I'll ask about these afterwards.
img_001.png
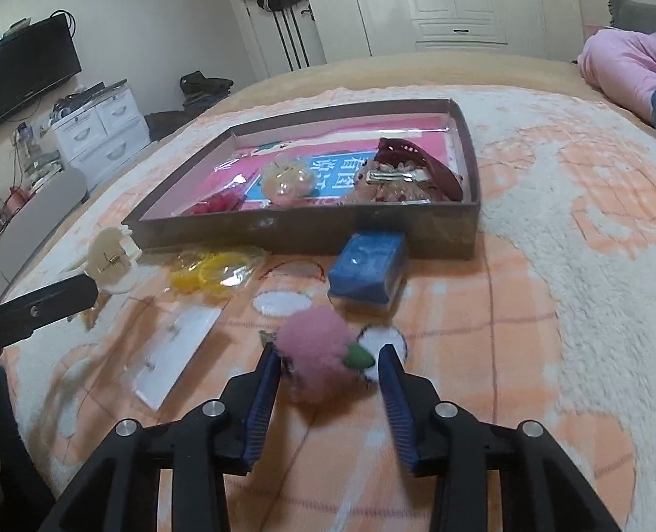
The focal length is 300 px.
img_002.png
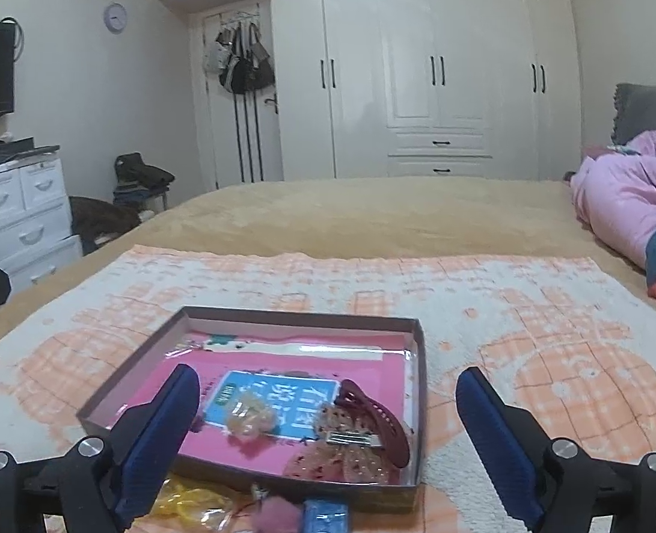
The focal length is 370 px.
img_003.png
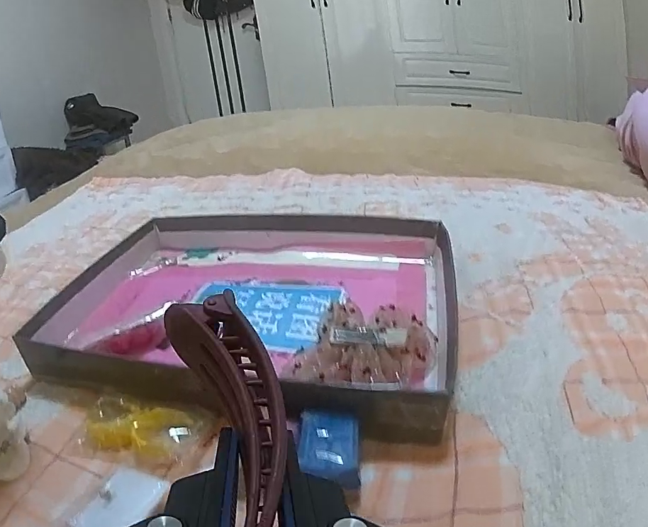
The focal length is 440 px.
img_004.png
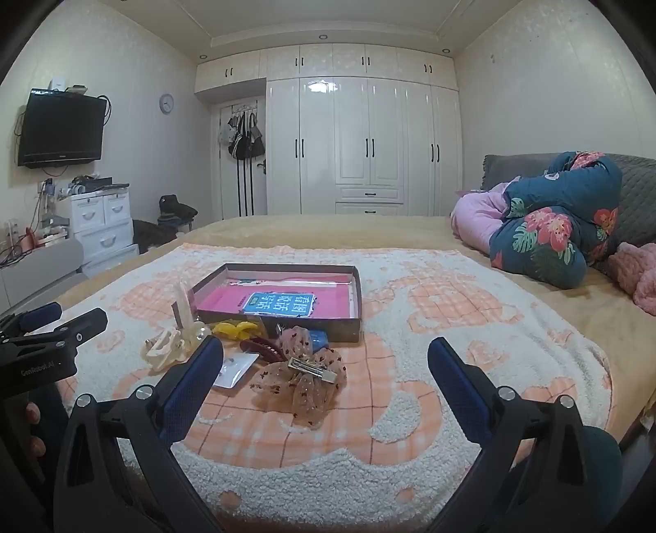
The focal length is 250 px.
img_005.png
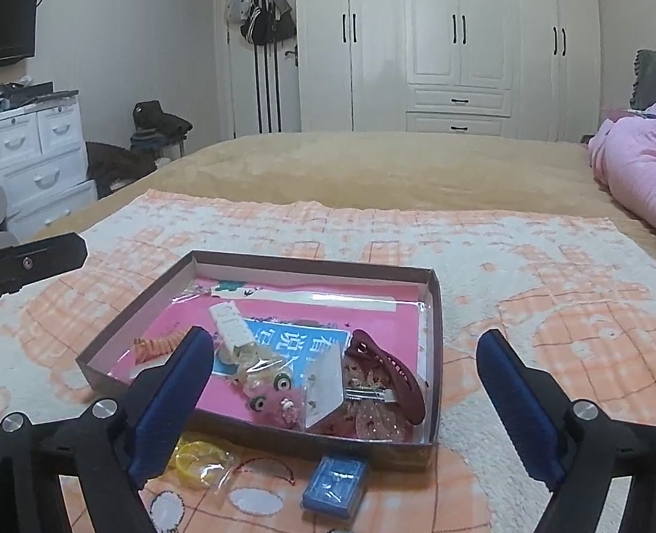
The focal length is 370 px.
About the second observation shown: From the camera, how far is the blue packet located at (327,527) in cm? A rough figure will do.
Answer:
Close to 19 cm.
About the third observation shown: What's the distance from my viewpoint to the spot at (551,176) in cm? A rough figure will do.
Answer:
That's 72 cm.
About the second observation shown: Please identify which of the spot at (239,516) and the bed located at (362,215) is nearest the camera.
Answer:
The spot at (239,516).
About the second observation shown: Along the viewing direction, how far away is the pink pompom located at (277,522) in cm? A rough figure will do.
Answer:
About 20 cm from the camera.
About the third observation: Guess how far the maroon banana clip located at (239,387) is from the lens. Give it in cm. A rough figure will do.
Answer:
About 11 cm from the camera.
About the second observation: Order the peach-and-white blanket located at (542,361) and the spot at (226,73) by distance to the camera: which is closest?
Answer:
The peach-and-white blanket located at (542,361).
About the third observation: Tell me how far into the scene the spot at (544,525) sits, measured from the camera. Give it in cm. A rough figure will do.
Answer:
Close to 16 cm.
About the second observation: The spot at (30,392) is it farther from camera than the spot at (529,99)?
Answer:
no
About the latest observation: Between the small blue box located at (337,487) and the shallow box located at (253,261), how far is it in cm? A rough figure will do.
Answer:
I'd say 30 cm.
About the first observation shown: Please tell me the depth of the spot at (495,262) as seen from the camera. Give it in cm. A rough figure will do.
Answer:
About 15 cm.
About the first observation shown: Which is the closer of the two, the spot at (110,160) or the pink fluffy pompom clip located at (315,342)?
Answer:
Closer: the pink fluffy pompom clip located at (315,342)
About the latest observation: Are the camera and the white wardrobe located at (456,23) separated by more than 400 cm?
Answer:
no
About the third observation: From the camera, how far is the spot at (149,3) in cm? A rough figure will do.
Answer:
Roughly 290 cm from the viewpoint.
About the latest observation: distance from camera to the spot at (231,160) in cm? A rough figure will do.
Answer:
Looks like 118 cm.
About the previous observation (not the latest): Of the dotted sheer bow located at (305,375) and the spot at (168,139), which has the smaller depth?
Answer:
Closer: the dotted sheer bow located at (305,375)
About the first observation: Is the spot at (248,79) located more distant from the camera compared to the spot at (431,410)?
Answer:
yes
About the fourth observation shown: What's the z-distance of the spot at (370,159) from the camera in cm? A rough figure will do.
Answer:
Maybe 267 cm.
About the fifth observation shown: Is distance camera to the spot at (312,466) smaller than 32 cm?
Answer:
yes
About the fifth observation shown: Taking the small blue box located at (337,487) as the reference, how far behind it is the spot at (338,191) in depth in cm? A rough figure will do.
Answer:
Around 60 cm, I think.
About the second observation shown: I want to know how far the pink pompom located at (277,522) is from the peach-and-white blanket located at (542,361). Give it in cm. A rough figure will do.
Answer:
Somewhere around 33 cm.
